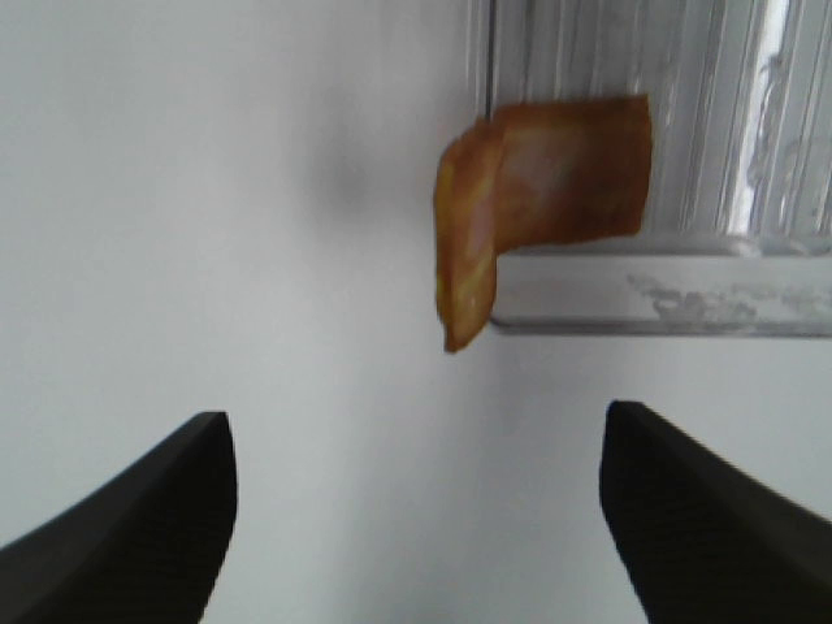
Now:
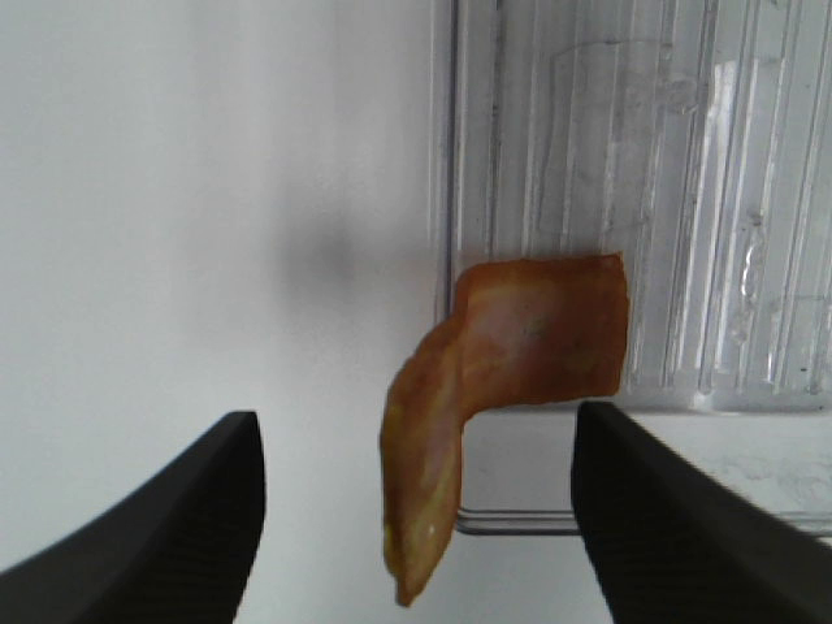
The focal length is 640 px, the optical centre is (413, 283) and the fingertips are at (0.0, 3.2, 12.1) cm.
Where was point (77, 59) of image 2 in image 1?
out of view
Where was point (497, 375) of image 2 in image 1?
[527, 214]
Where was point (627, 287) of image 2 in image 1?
[651, 131]
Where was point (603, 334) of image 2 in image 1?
[628, 175]
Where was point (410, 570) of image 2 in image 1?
[457, 322]
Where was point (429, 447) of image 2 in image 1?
[473, 224]
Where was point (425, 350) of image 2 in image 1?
[471, 133]
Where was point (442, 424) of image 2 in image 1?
[483, 213]
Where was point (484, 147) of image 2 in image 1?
out of view
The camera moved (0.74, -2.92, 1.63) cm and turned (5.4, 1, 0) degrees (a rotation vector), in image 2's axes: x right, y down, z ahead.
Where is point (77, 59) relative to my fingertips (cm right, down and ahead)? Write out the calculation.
Match in image 1: out of view, so can't triangulate
Depth by eye ≈ 17.1 cm
Right of the camera = (x − centre x) × depth ÷ focal length = (77 − 413) × 17.1 ÷ 640 = -9.0 cm
Down from the camera = (y − centre y) × depth ÷ focal length = (59 − 283) × 17.1 ÷ 640 = -6.0 cm
Offset = (right, down, depth) − fingertips = (-9.0, -6.0, 17.1) − (0.0, 3.2, 12.1) = (-9.0, -9.2, 5.0) cm
Between the fingers? no
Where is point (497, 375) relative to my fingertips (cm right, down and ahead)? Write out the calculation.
Match in image 1: (527, 214)
Lens distortion: small
Without the rotation = (527, 214) rotated by (-5.4, -1, 0) degrees = (515, 275)
Parallax in y = 275 − 375 = -100 px
Pixels from centre = 275 − 283 = -8 px
Depth = (focal length × move down − pixels from centre × move ahead) ÷ parallax = (640 × (-2.92) − (-8) × 1.63) ÷ (-100) = (-1868.8 − (-13.04)) ÷ (-100) = -1855.76 ÷ (-100) = 18.6 cm
Right of the camera = (x − centre x) × depth ÷ focal length = (497 − 413) × 18.6 ÷ 640 = 2.4 cm
Down from the camera = (y − centre y) × depth ÷ focal length = (375 − 283) × 18.6 ÷ 640 = 2.7 cm
Offset = (right, down, depth) − fingertips = (2.4, 2.7, 18.6) − (0.0, 3.2, 12.1) = (2.4, -0.5, 6.5) cm
Between the fingers? no
